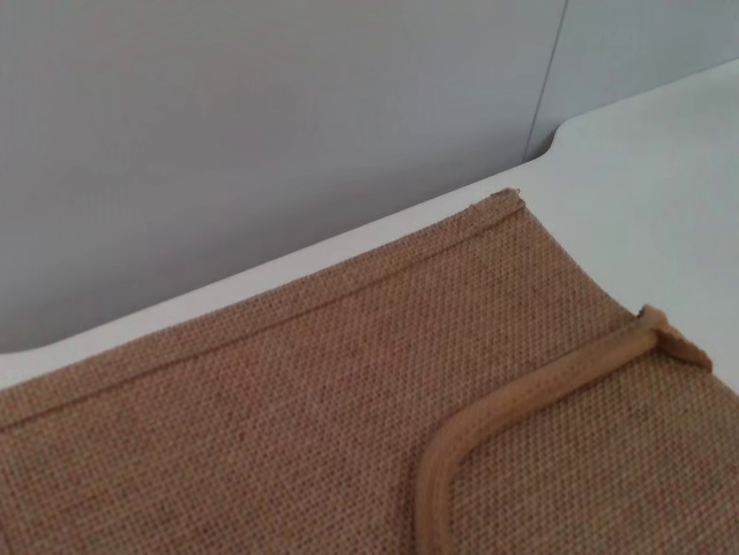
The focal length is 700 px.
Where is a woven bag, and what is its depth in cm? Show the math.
Location: (254, 405)
Endpoints: (52, 372), (709, 372)
Size in the image = 709 - 52 = 657 px
Real size ≈ 24.2 cm
Distance = focal length · real size / size in the image = 700 · 24.2 / 657 = 25.8 cm
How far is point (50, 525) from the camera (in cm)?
21.1
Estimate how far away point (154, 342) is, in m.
0.247
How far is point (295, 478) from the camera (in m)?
0.229
